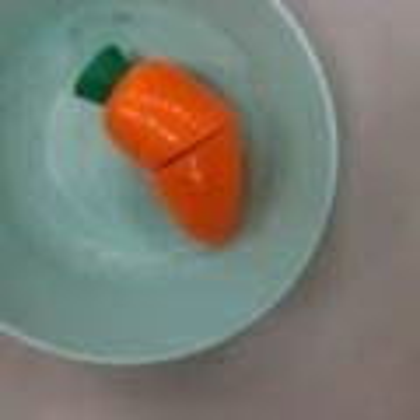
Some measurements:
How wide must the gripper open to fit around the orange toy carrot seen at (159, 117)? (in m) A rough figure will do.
Around 0.03 metres
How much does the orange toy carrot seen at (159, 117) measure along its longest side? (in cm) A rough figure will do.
Around 7 centimetres
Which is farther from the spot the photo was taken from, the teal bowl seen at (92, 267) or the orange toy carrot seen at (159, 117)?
The teal bowl
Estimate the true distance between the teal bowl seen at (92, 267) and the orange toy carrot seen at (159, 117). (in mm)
Around 69 millimetres
